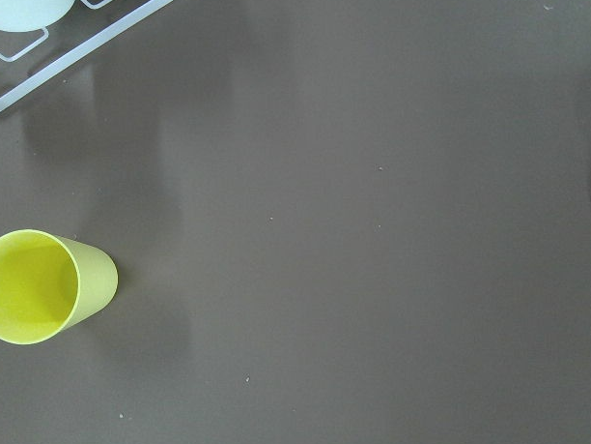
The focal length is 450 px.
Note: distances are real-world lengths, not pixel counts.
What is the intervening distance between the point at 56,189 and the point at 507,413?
41.6 centimetres

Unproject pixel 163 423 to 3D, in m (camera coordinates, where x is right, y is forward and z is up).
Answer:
(-0.107, 0.367, -0.164)

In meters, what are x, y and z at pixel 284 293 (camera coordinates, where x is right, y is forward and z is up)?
(-0.009, 0.371, -0.059)

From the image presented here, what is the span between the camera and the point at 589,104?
0.373 meters

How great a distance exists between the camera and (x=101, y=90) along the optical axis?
38.9 cm

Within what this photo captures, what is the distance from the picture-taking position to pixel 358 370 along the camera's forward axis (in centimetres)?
36.4

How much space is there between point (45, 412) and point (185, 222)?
0.195m

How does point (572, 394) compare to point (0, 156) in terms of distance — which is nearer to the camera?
point (572, 394)

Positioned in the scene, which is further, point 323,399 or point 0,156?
point 0,156

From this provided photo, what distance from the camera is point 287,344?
14.48 inches

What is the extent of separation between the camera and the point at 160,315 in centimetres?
37.3

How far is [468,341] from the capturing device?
363mm

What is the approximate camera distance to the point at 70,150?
38.6 cm

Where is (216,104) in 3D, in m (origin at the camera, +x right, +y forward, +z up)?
(-0.067, 0.384, 0.100)

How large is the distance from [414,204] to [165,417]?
0.269 metres

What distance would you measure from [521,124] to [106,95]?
35.4 cm

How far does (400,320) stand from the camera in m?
0.366

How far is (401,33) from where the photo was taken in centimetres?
38.3

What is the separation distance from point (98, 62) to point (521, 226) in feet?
1.263

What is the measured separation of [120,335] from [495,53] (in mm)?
394
